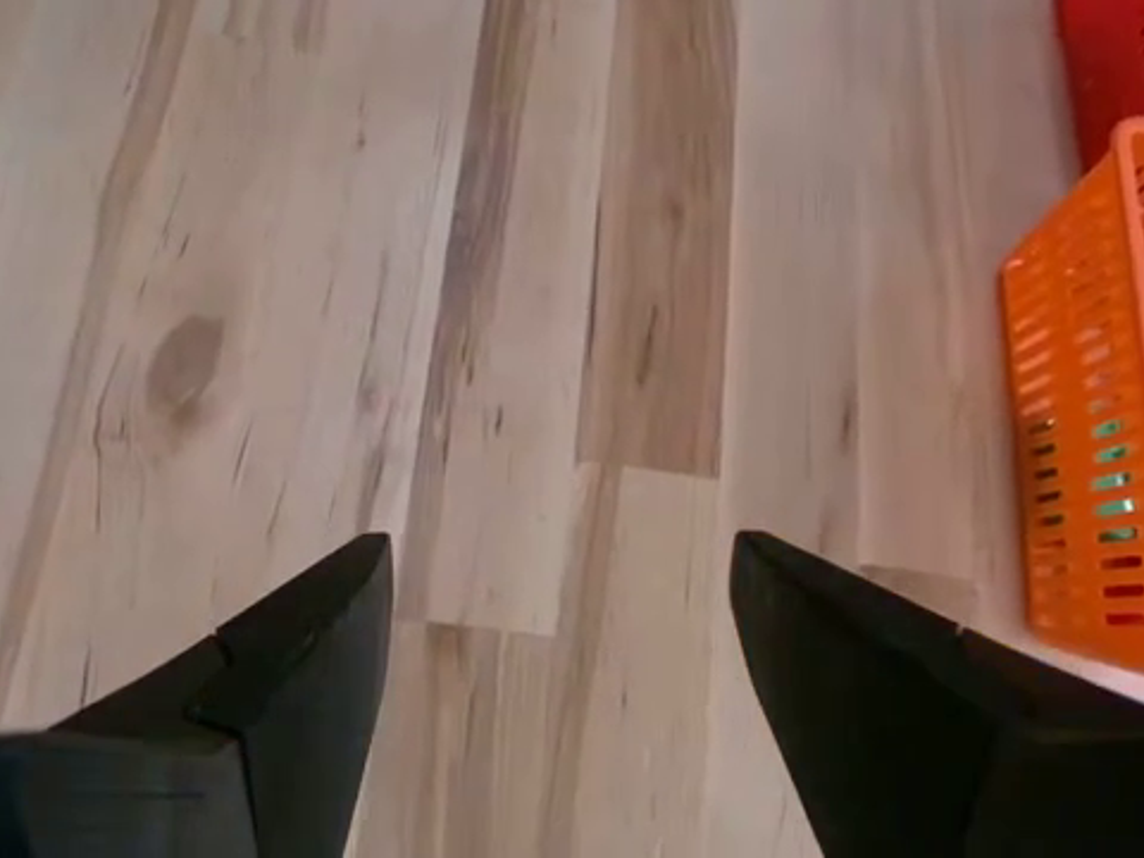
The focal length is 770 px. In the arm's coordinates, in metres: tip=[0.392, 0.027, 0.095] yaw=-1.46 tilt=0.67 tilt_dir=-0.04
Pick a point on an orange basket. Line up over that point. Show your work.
Orange basket: at (1123, 277)
Spot straight below the gripper: (495, 612)
Gap right in the picture ≈ 0.160 m
Gap up in the picture ≈ 0.085 m
Picture right, in the arm's axes = (cos(yaw), sin(yaw)) = (cos(-1.46), sin(-1.46)) = (0.111, -0.994)
Picture up, in the arm's axes = (-sin(yaw), cos(yaw)) = (0.994, 0.111)
Move = gap right × picture right + gap up × picture up = 0.160 × (0.111, -0.994) + 0.085 × (0.994, 0.111) = (0.102, -0.150) m
New position = tip + move = (0.392, 0.027) + (0.102, -0.150) = (0.494, -0.123) m
Distance to move = √(0.102² + (-0.150)²) = 0.181 m
Already lined up (within 0.02 m)? 0.181 ≥ 0.02, so no
